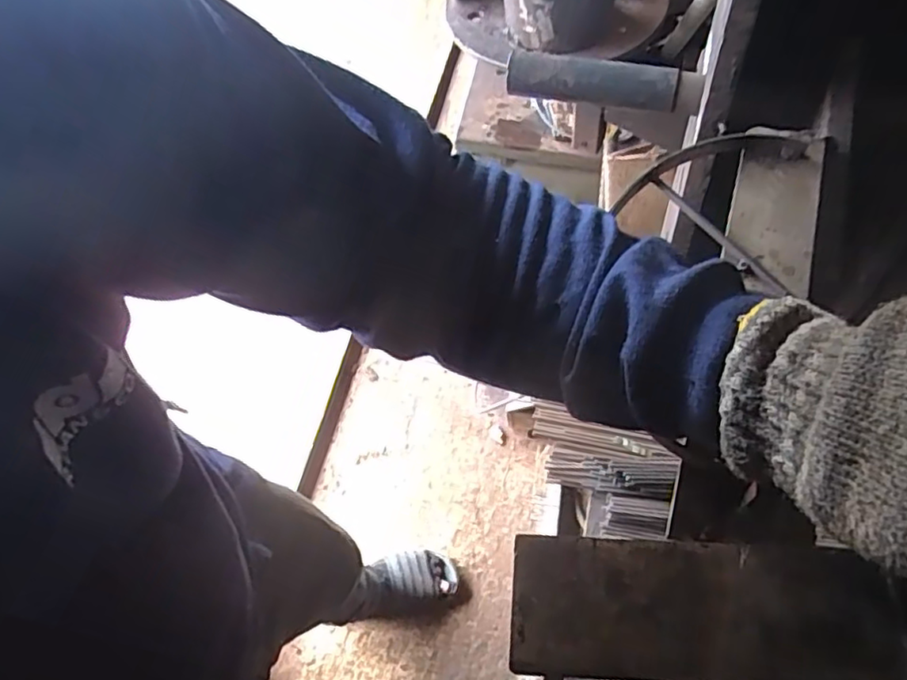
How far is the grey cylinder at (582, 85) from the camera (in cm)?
49.9
